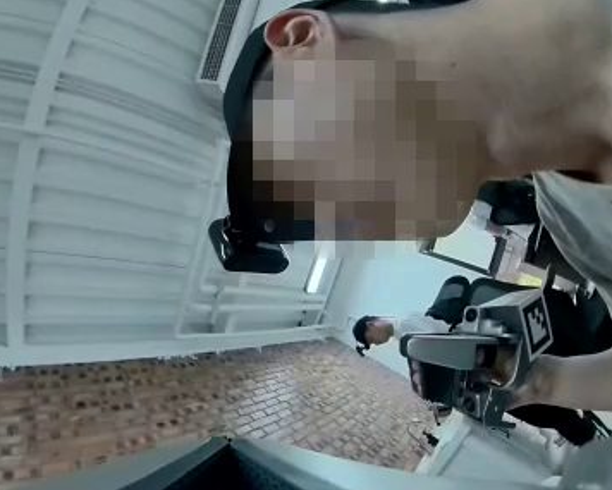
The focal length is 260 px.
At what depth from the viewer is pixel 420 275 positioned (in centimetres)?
322.1

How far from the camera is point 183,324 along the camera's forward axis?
1888 mm

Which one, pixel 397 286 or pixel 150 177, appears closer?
pixel 150 177

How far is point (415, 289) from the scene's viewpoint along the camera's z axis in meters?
3.195

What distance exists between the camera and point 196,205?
198.9 centimetres

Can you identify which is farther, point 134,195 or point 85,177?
point 134,195

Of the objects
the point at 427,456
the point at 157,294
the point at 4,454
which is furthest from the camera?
the point at 157,294

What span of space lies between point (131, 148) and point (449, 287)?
7.014 ft

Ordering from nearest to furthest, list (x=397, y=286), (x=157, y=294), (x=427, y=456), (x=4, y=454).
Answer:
(x=4, y=454), (x=427, y=456), (x=157, y=294), (x=397, y=286)

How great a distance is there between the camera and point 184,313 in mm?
1804

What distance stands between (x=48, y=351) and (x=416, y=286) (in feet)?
11.983

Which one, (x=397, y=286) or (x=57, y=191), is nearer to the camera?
(x=57, y=191)

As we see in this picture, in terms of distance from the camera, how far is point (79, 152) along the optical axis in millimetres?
1228

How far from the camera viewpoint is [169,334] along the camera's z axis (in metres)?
1.832

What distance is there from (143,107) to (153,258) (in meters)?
1.122

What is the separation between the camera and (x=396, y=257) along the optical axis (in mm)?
3432

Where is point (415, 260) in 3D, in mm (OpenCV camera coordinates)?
(1345, 158, 3305)

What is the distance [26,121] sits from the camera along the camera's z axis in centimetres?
90.1

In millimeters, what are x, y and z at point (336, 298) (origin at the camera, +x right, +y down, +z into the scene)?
(426, 715, 3610)

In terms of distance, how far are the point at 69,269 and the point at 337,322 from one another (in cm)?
314.2

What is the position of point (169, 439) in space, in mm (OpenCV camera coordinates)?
(-575, 886, 850)

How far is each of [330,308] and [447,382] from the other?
3.420 m

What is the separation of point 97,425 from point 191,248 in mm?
1528
